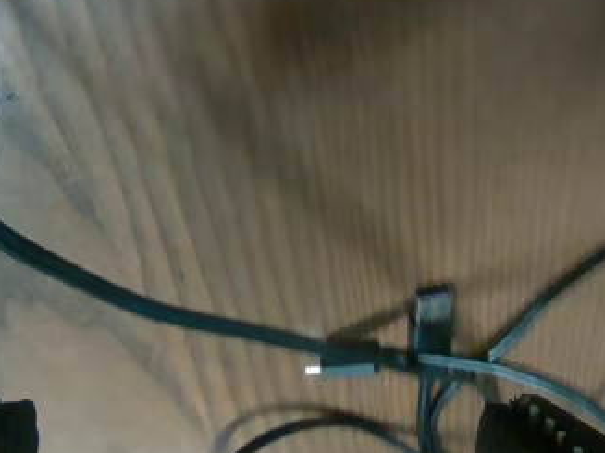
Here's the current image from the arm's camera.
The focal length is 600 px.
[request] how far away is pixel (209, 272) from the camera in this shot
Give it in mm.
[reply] 187 mm.
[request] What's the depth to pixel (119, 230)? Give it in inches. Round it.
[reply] 7 in.
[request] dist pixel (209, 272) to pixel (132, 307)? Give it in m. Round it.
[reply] 0.03 m.
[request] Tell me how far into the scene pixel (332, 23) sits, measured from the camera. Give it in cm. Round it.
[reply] 15 cm.
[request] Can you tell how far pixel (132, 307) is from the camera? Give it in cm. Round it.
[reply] 19 cm.
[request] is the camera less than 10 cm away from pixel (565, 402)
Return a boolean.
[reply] False
